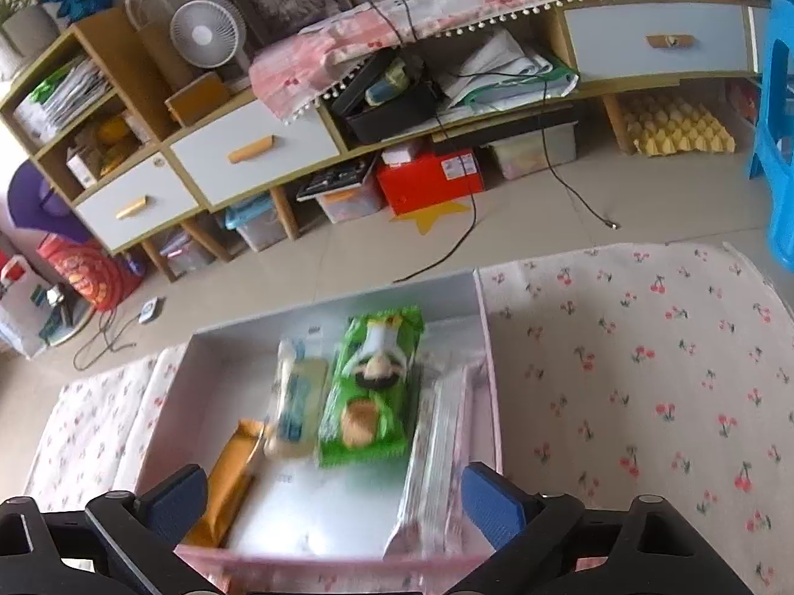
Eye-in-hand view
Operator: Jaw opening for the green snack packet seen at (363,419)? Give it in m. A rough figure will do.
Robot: 0.05 metres wide.
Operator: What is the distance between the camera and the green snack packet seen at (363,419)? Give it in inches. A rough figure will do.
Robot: 11 inches, roughly.
